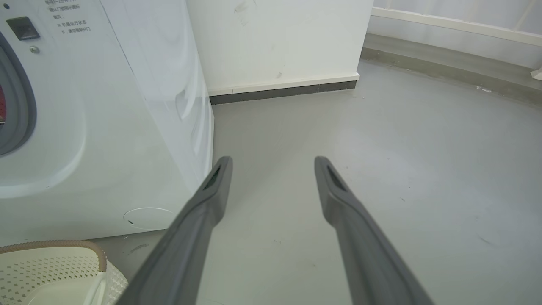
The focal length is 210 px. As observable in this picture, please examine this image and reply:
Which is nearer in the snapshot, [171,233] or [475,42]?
[171,233]

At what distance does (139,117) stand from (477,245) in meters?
0.784

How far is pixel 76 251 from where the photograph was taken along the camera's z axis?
383mm

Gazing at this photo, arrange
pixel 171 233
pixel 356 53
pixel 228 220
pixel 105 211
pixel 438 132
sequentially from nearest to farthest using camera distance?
pixel 171 233 < pixel 105 211 < pixel 228 220 < pixel 438 132 < pixel 356 53

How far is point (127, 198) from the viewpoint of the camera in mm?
408

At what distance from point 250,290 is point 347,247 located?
0.475 m

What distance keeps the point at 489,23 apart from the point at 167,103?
168.1cm

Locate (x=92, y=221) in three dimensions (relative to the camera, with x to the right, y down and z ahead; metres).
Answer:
(-0.390, 0.157, 0.445)

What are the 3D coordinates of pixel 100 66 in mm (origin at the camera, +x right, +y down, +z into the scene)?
(-195, -97, 234)

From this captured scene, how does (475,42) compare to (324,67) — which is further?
(475,42)

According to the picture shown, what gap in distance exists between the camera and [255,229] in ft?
1.806

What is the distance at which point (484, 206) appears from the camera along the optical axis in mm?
564

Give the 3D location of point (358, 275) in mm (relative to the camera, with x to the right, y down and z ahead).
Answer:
(27, 39, 63)

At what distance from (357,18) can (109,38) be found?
86.9 cm

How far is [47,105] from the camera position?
0.896 ft

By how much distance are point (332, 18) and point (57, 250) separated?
103.9 centimetres

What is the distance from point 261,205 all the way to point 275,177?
109mm

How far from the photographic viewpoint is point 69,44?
213mm

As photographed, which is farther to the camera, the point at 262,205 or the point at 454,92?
the point at 454,92

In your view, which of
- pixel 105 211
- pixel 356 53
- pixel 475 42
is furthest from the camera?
pixel 475 42

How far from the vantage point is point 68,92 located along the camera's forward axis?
26.5cm

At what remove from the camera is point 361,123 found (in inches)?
33.08

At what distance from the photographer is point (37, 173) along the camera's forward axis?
35.0 cm
